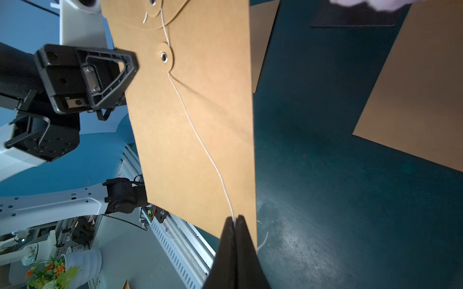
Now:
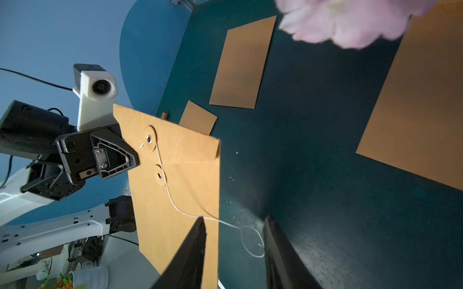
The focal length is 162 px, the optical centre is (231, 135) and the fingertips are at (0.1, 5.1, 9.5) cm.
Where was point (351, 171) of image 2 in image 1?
[347, 151]
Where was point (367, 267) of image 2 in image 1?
[357, 235]
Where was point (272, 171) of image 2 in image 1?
[271, 153]
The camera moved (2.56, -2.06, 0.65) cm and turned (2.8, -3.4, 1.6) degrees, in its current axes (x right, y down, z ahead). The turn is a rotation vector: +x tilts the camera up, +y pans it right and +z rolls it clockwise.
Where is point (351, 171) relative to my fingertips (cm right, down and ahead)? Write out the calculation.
Match in image 1: (347, 151)
Lens distortion: small, but non-square pixels can throw off triangulation
Estimated depth: about 26.4 cm
Right of the camera: about 19.5 cm
Down from the camera: about 5.6 cm
From the fingertips = (right, down, depth) - fingertips = (19.5, 5.6, 26.4) - (0.1, 5.1, 9.5) = (19.4, 0.5, 16.9) cm
Would closing now pinch that exact spot? no
